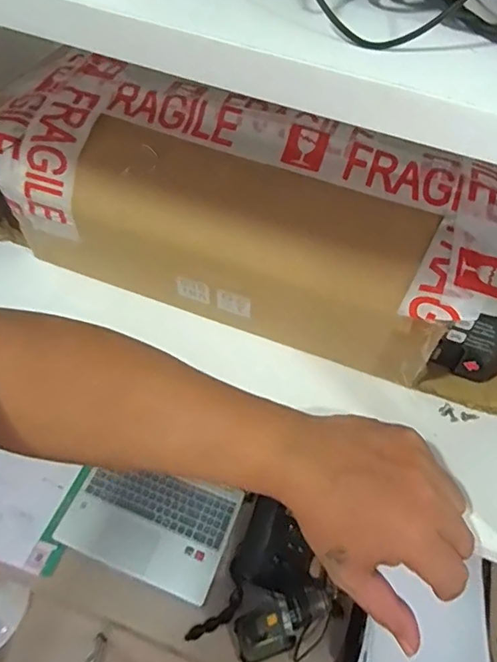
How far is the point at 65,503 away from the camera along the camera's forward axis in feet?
4.271

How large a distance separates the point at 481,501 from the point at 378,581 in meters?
0.103

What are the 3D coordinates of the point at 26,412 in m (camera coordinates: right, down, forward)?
(-0.137, 0.046, 0.353)

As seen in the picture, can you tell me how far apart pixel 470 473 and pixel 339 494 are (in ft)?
0.430

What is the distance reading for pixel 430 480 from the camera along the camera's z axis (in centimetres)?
34.1

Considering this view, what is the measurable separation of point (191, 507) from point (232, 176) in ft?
3.468

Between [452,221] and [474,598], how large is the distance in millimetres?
1014

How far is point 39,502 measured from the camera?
51.15 inches

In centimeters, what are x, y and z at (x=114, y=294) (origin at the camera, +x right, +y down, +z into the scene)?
(-11.9, -3.7, 47.9)

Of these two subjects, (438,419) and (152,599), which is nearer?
(438,419)

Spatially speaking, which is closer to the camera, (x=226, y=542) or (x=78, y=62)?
(x=78, y=62)

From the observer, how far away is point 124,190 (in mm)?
377

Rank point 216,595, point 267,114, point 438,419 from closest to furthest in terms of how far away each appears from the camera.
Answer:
point 267,114, point 438,419, point 216,595

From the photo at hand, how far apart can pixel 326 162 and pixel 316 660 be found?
3.655ft

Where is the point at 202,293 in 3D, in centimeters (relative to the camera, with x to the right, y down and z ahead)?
(-3.7, -3.5, 43.3)

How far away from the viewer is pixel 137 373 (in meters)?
0.373

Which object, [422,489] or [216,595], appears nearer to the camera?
[422,489]

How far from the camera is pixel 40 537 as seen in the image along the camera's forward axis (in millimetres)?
1270

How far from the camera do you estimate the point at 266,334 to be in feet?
1.485

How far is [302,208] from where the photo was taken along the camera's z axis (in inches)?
14.36

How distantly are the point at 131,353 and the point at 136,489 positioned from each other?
1.009 metres

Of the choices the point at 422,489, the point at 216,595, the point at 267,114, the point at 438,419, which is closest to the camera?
the point at 422,489

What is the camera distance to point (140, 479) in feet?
4.367
